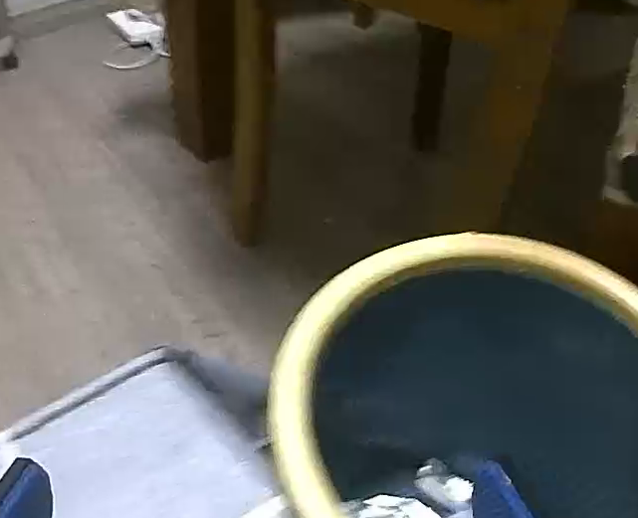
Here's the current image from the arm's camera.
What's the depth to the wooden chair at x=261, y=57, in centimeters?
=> 64.5
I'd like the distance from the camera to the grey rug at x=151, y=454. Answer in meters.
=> 0.294
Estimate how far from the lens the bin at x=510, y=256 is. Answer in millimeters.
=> 384
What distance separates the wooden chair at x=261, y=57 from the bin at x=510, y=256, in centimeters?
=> 38.6
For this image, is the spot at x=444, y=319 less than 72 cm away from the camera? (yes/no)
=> Yes
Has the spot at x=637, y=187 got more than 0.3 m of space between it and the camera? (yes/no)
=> No
